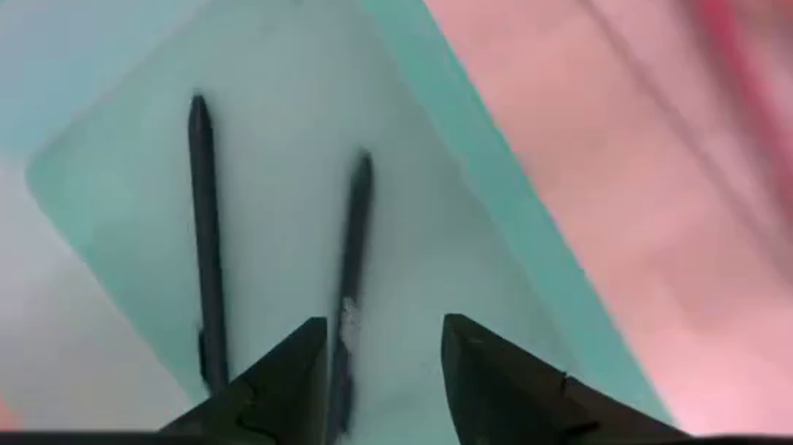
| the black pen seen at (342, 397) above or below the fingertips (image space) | Below. |
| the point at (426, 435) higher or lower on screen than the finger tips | Lower. |
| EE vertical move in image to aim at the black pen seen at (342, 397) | Down. |
